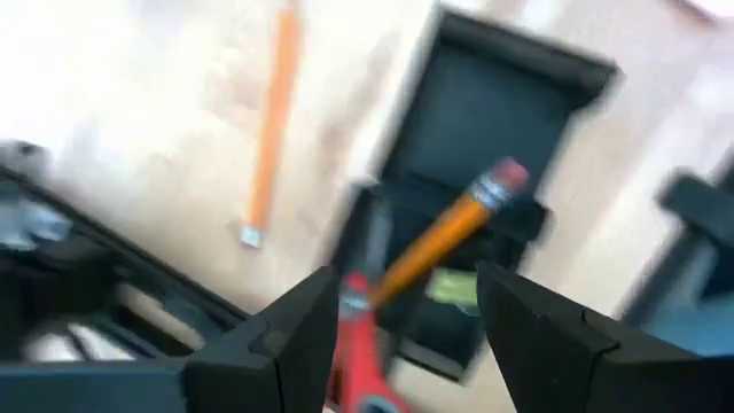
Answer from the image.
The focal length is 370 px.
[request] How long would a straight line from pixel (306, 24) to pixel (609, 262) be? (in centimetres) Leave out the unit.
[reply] 26.2
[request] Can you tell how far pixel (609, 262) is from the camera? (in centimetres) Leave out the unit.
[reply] 24.3
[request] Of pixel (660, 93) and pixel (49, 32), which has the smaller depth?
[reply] pixel (660, 93)
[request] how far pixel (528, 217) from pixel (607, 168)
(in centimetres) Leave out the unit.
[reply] 6.1
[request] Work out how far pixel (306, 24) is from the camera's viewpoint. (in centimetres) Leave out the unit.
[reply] 26.0
